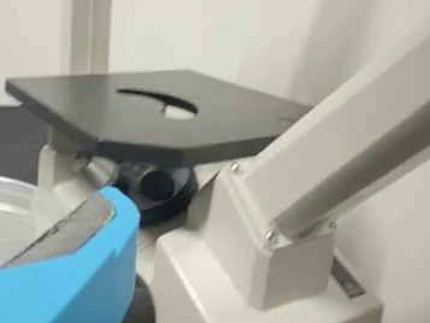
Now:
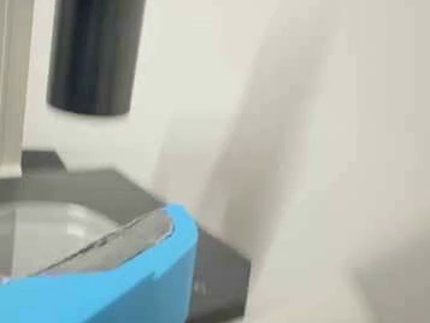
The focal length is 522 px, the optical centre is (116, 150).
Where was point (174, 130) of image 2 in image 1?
[252, 48]
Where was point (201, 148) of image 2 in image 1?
[279, 58]
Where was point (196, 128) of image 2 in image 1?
[274, 40]
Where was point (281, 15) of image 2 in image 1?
out of view
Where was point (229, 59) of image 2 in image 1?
out of view
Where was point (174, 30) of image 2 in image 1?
out of view
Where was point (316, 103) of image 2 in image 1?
out of view
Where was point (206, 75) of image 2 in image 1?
out of view
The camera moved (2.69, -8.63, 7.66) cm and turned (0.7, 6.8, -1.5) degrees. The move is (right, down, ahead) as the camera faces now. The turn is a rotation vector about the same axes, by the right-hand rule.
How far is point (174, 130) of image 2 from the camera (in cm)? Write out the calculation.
Same point in image 1: (252, 48)
Lens distortion: small
Corrected for the turn = (252, 48) rotated by (-0.7, -6.8, 1.5) degrees = (190, 60)
Disparity in y = 60 - 130 = -70 px
Pixels from centre = 60 - 150 = -90 px
Depth = (focal length * move down - pixels from centre * move ahead) / disparity = (522 * (-8.63) - (-90) * 7.66) / (-70) = (-4504.86 - (-689.4)) / (-70) = -3815.46 / (-70) = 54.5 cm
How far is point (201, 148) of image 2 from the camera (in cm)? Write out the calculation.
Same point in image 1: (279, 58)
Lens distortion: small
Corrected for the turn = (279, 58) rotated by (-0.7, -6.8, 1.5) degrees = (215, 71)
Disparity in y = 71 - 148 = -77 px
Pixels from centre = 71 - 150 = -79 px
Depth = (focal length * move down - pixels from centre * move ahead) / disparity = (522 * (-8.63) - (-79) * 7.66) / (-77) = (-4504.86 - (-605.14)) / (-77) = -3899.72 / (-77) = 50.6 cm
